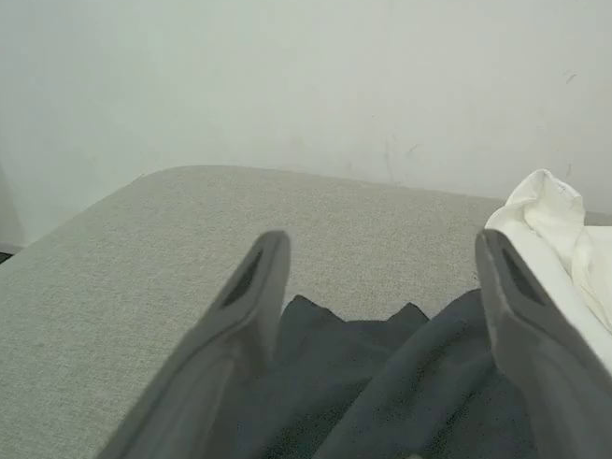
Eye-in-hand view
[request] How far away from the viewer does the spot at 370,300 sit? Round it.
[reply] 33 cm
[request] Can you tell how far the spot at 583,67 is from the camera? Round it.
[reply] 52 cm
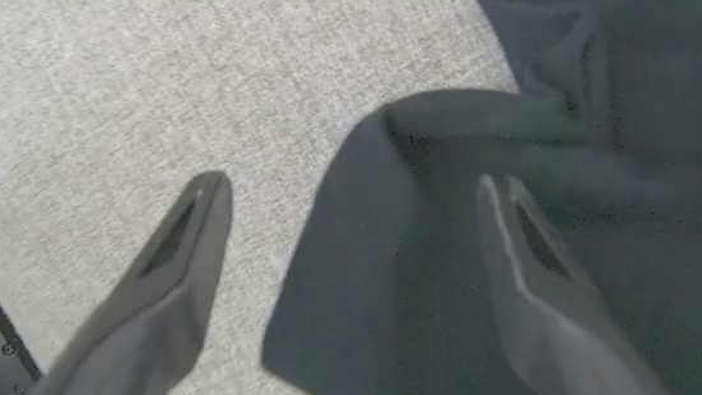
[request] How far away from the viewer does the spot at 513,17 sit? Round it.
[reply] 12 cm
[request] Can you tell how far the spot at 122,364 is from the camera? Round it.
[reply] 7 cm
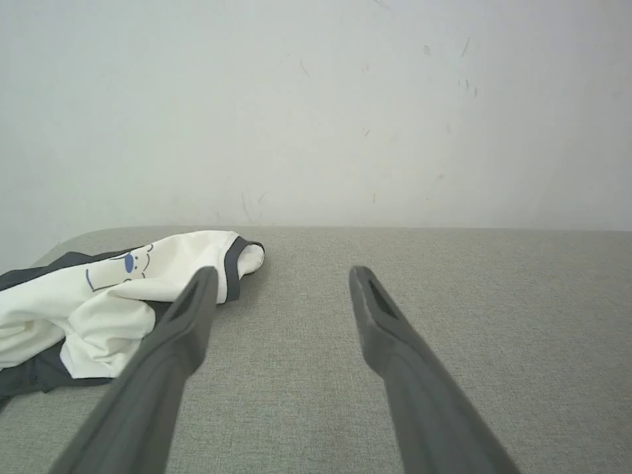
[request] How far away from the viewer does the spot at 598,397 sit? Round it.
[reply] 26 cm
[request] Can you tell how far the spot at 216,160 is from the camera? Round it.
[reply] 61 cm
